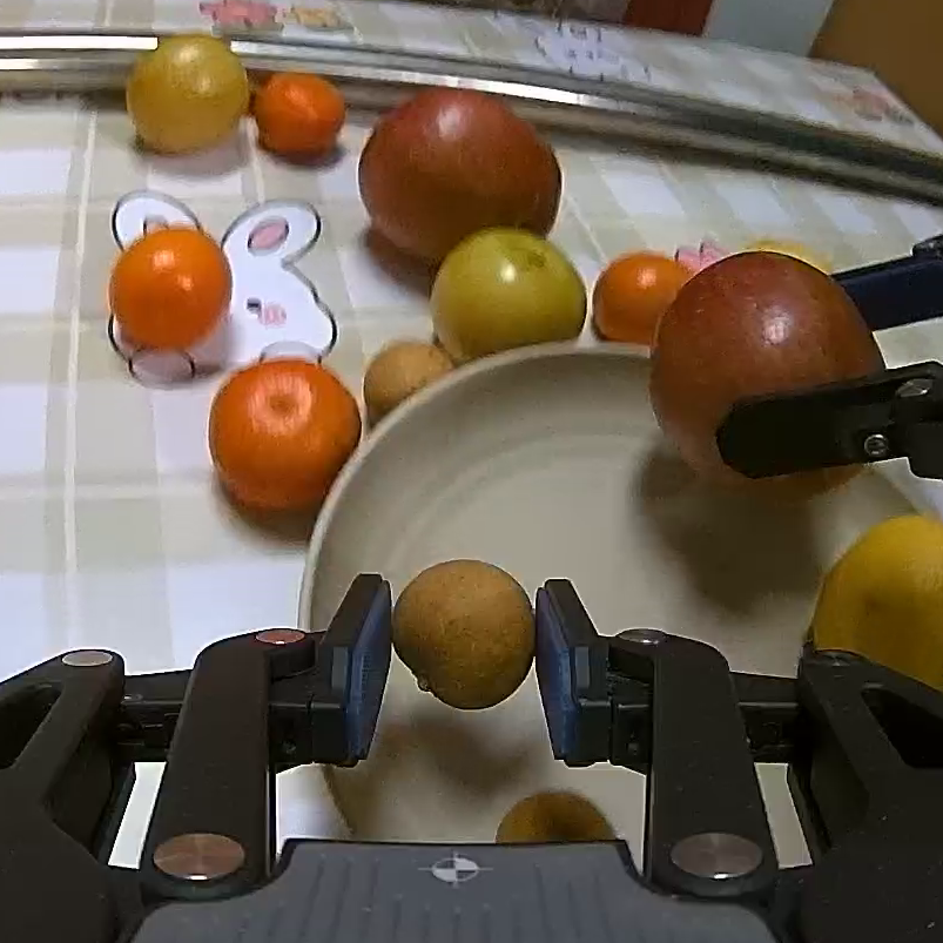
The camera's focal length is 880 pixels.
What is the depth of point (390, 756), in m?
0.178
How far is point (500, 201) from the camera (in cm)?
28.0
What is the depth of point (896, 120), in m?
0.588
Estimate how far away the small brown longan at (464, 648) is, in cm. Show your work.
True size ≈ 2.6 cm
Edges: (464, 559), (464, 709)
Apparent size = 709 − 559 = 150 px
Distance = focal length × true size / apparent size = 880 × 2.6 / 150 = 15.3 cm
